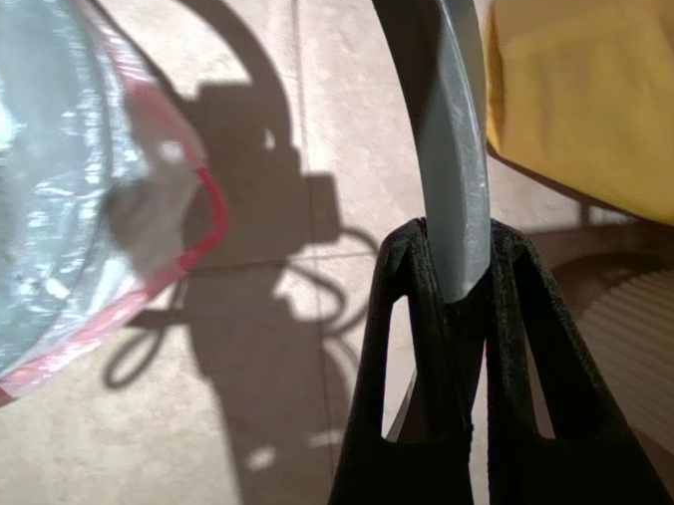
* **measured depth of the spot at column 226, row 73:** 55 centimeters.
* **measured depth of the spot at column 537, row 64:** 49 centimeters.
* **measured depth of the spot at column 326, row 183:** 58 centimeters.
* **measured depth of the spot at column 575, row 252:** 64 centimeters.
